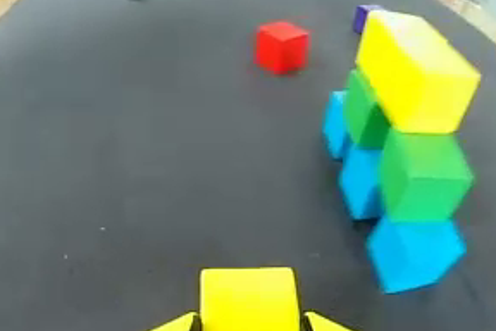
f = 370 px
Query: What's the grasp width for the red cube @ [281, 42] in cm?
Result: 3.9 cm
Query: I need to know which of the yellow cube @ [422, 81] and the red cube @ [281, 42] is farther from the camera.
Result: The red cube
